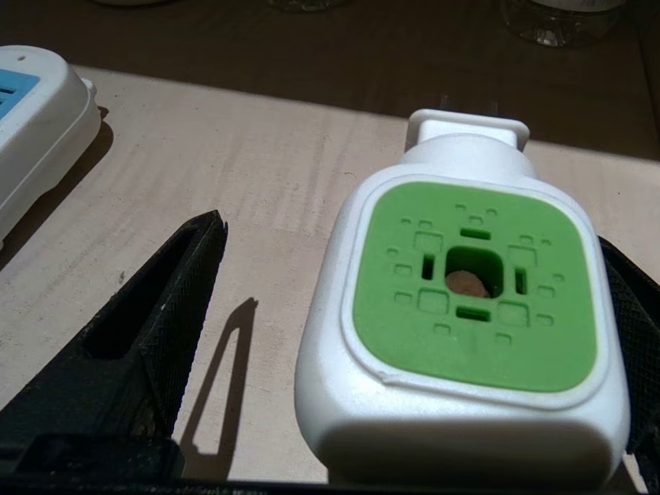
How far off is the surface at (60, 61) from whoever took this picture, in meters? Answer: Approximately 0.189 m.
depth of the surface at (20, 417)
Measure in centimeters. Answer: About 6.3 cm.
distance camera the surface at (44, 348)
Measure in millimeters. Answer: Roughly 153 mm.
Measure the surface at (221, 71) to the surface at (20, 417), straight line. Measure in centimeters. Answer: It's about 22.0 cm.
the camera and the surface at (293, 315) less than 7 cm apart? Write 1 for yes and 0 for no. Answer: 0
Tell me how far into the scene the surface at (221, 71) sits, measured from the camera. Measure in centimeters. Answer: About 24.7 cm.
